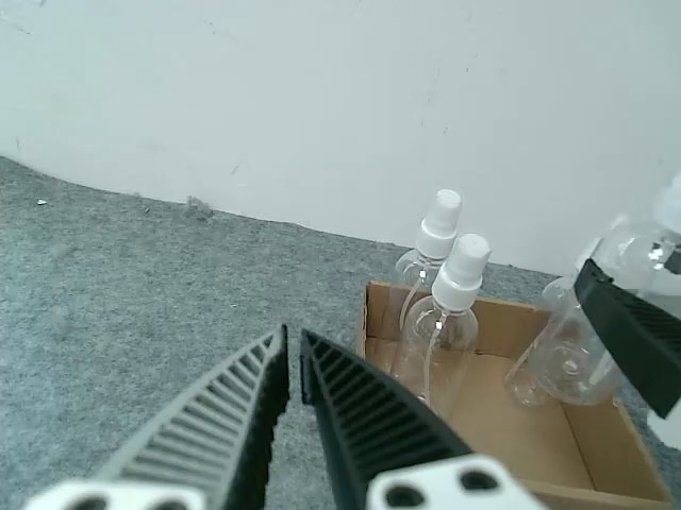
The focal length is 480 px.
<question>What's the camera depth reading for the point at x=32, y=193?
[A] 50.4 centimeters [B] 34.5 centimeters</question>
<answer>A</answer>
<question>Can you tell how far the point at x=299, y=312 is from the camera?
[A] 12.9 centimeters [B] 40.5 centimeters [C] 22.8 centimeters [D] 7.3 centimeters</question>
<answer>B</answer>
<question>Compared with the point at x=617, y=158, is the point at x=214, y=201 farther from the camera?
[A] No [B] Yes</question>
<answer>B</answer>
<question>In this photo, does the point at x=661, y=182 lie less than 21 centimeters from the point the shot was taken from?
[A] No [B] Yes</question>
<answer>A</answer>
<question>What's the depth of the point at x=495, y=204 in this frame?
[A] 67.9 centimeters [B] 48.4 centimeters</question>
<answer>B</answer>
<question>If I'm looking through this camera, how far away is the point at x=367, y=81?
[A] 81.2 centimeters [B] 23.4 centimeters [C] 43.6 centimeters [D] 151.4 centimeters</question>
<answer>C</answer>
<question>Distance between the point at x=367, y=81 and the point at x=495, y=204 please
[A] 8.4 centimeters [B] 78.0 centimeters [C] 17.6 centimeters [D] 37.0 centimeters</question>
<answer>C</answer>
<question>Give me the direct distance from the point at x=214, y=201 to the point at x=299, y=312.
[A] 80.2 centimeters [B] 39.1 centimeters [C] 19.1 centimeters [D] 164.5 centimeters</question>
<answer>C</answer>
